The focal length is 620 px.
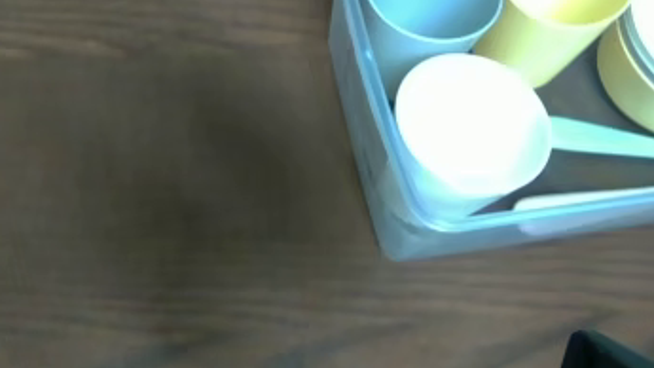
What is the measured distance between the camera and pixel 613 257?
39.0cm

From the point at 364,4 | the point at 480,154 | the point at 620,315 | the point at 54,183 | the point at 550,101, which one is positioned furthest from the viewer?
the point at 550,101

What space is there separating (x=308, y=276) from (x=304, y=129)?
0.093 meters

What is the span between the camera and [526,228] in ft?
1.036

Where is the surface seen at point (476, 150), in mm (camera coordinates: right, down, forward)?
(70, -16, 303)

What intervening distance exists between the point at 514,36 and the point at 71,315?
29.2 centimetres

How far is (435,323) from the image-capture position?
35.8cm

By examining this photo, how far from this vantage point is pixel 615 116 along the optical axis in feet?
1.402

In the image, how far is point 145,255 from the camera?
34.6 centimetres

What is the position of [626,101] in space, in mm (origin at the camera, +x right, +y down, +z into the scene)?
(187, -53, 409)

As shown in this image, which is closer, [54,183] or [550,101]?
[54,183]

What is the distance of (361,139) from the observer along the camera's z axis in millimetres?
354

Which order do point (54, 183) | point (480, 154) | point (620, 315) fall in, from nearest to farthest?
point (480, 154) < point (54, 183) < point (620, 315)

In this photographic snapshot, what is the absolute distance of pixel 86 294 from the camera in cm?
33.3

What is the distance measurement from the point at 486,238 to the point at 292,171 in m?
0.118

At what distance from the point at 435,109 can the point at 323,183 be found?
0.097m

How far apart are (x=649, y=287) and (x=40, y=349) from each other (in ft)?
1.139

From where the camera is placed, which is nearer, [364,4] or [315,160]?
[364,4]

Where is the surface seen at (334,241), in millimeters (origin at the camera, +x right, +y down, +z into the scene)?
(3, 33, 367)

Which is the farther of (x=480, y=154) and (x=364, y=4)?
(x=364, y=4)

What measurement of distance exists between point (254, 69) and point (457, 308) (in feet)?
0.635

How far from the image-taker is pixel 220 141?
0.380 m

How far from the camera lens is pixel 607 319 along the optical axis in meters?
0.374
